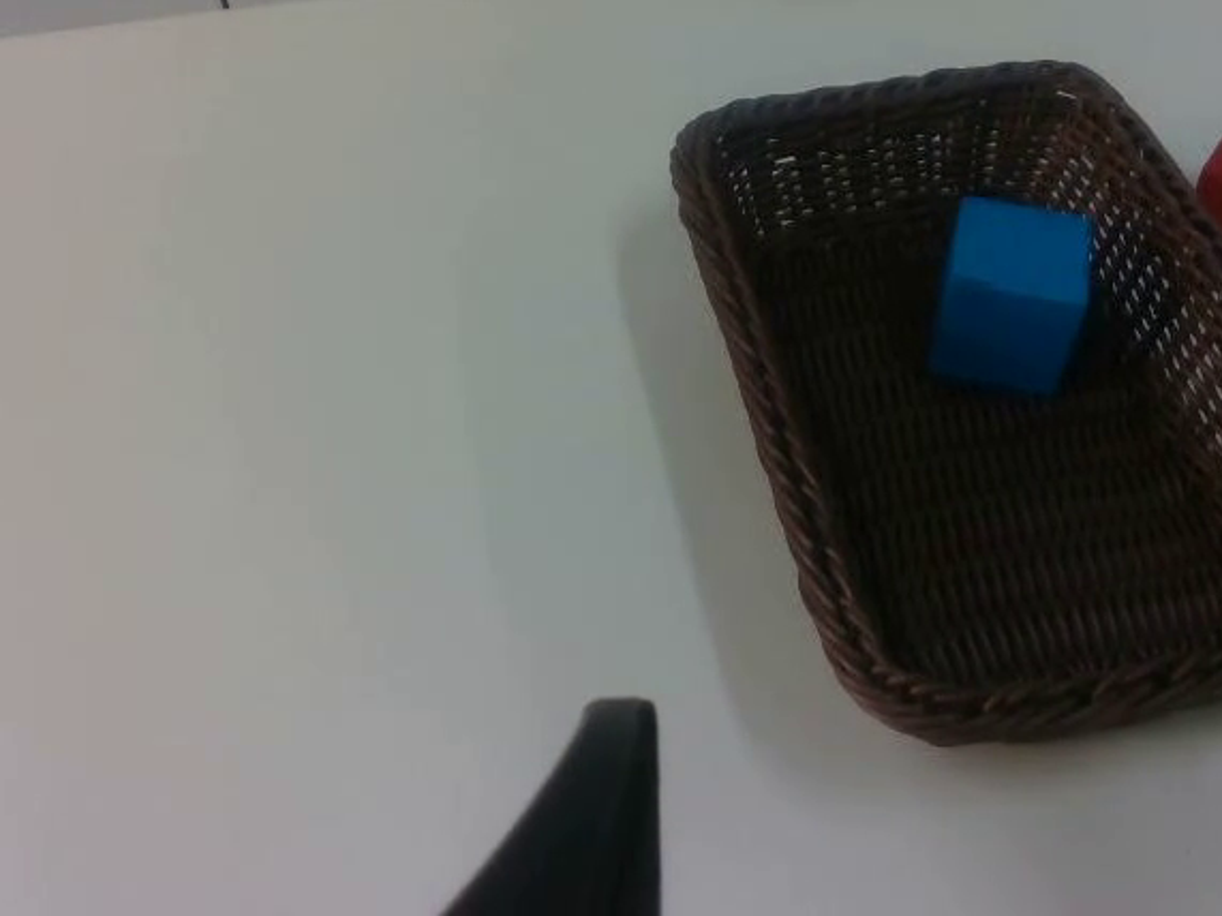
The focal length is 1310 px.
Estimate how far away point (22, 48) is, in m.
0.706
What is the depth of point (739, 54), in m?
0.693
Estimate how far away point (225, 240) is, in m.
0.601
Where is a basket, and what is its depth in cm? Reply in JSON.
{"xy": [1135, 546], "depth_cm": 47.1}
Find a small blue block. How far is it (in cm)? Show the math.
Location: (1015, 285)
Endpoints: (998, 385), (1031, 208)
Apparent size = √((1031 − 998)² + (385 − 208)²) = 180 px
Physical size ≈ 6.8 cm
Depth = focal length × physical size / apparent size = 1310 × 6.8 / 180 = 49.5 cm
